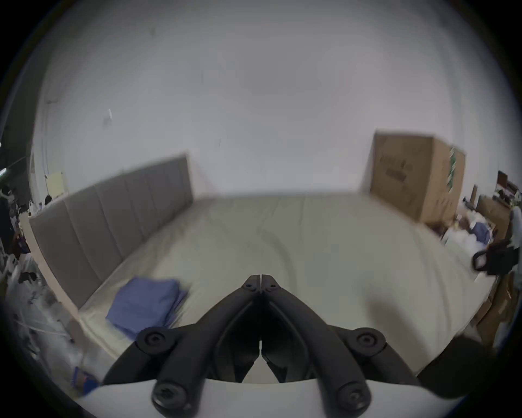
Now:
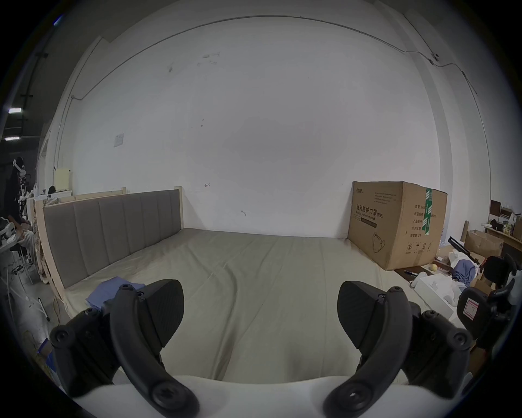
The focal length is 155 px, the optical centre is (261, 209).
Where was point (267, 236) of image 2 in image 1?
[292, 194]
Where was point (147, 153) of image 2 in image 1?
[141, 125]
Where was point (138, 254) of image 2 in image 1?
[154, 238]
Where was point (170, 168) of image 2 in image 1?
[171, 134]
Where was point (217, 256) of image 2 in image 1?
[247, 221]
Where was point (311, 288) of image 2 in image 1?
[361, 245]
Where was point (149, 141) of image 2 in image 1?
[142, 112]
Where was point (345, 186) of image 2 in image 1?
[367, 138]
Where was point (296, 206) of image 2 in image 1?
[319, 159]
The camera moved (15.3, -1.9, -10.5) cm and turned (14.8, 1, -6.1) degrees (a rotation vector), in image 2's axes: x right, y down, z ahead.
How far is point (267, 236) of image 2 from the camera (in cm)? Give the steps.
In image 1: (292, 194)
Lens distortion: small
Without the rotation = (292, 194) rotated by (-14.8, -1, 6.1) degrees = (289, 238)
Parallax in x = 289 - 267 = 22 px
Pixels from centre = 289 - 261 = 28 px
Depth = (focal length · move right - pixels from centre · move ahead) / parallax = (155 · 15.3 - 28 · (-10.5)) / 22 = (2371.5 - (-294)) / 22 = 2665.5 / 22 = 121.2 cm
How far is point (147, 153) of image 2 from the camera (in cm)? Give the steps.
In image 1: (141, 125)
Lens distortion: too large to triangulate
Depth ≈ 129.0 cm
